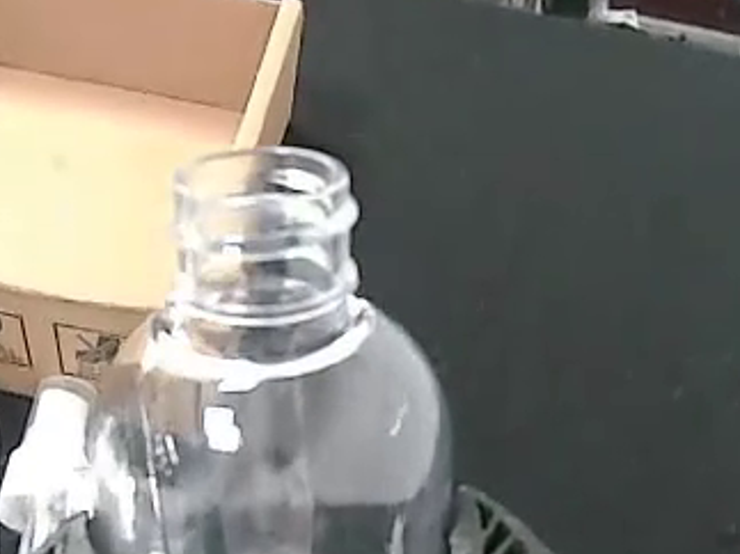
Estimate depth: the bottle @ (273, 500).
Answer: 0.109m
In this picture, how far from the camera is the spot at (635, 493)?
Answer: 0.303m
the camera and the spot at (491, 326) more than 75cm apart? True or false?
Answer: false
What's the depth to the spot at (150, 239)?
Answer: 0.349m
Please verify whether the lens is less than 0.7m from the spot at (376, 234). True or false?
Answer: true
